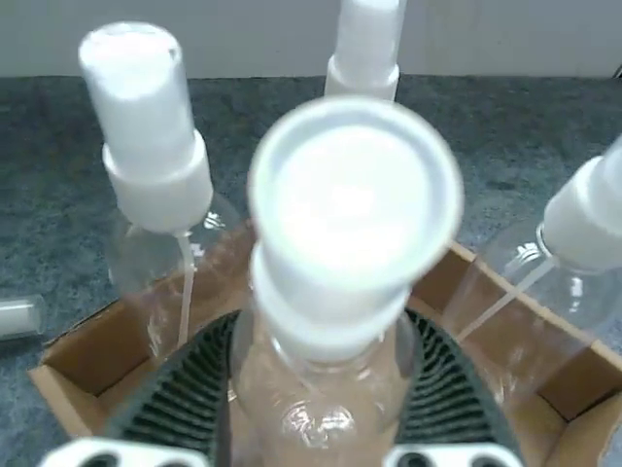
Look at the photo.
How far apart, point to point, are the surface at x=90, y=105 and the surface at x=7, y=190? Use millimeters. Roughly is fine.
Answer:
I'd say 85 millimetres.
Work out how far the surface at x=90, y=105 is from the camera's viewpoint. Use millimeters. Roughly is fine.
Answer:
It's roughly 302 millimetres from the lens.
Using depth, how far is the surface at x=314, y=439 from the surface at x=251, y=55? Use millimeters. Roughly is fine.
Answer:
Straight line: 298 millimetres.
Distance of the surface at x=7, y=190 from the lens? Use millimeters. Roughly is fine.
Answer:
It's roughly 248 millimetres from the lens.
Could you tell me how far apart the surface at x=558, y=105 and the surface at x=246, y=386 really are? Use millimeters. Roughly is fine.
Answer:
About 358 millimetres.
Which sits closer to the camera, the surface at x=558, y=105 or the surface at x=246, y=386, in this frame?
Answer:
That would be the surface at x=246, y=386.
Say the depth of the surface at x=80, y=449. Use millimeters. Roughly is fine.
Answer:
Depth: 68 millimetres.
